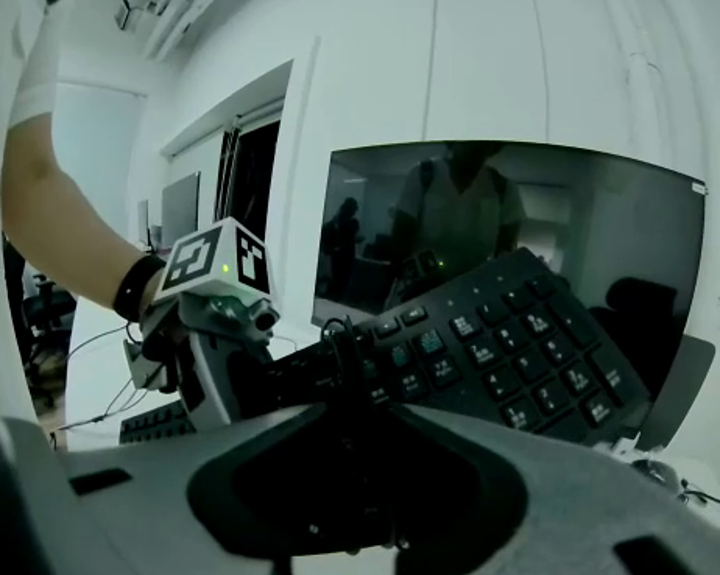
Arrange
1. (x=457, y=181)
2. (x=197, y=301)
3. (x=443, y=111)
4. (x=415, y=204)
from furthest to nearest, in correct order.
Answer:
(x=443, y=111) → (x=415, y=204) → (x=457, y=181) → (x=197, y=301)

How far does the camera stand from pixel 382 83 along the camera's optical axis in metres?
0.591

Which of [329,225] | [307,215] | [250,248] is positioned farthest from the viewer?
[307,215]

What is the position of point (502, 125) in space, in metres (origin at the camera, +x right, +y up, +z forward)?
(0.347, 0.393, 0.455)

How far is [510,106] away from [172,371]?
78.0 cm

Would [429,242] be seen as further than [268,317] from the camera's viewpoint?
Yes

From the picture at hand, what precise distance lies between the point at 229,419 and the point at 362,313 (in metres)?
0.334

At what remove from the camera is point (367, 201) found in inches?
16.11

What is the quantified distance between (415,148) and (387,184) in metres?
0.076

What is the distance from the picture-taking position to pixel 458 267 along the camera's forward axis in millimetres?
332

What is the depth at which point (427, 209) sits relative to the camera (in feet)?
1.146

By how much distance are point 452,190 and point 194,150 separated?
235.8cm

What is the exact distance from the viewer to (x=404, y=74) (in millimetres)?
553

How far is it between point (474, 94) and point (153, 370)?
2.628 ft

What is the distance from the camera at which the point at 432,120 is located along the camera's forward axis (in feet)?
1.772

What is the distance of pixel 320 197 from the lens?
2.470 feet

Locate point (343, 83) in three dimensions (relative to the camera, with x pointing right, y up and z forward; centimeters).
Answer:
(-5.4, 70.2, 65.8)

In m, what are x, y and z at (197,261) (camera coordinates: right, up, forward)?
(-0.123, 0.020, 0.155)

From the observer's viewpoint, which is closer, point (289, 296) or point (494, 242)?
point (494, 242)

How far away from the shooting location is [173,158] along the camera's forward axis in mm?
1941

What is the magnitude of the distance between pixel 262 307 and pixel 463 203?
301 millimetres

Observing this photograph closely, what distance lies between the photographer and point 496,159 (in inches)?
11.15

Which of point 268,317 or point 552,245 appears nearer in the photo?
point 268,317
